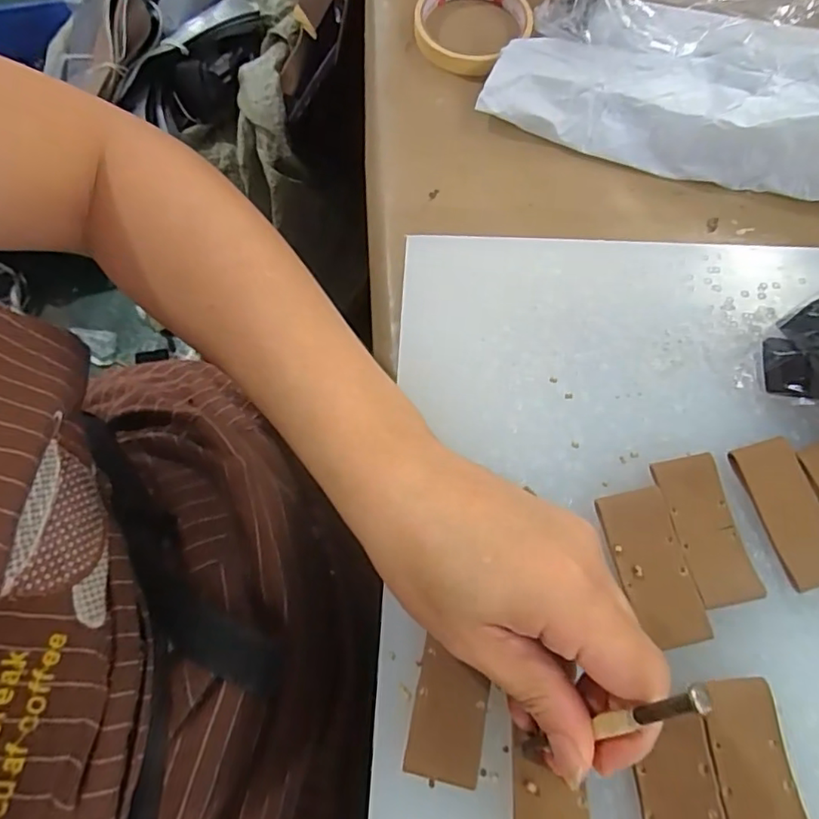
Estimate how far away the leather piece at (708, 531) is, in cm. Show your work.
Edge pixels: (679, 459), (736, 605)
Physical size ~ 6.8 cm
Size in pixels = sqrt((736 - 679)**2 + (605 - 459)**2) = 157 px
Focal length ~ 580 px
Depth = focal length * physical size / size in pixels = 580 * 6.8 / 157 = 25.1 cm
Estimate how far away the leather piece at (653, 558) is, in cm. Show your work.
Edge pixels: (623, 492), (681, 647)
Physical size ~ 7.0 cm
Size in pixels = sqrt((681 - 623)**2 + (647 - 492)**2) = 165 px
Depth = focal length * physical size / size in pixels = 580 * 7.0 / 165 = 24.6 cm
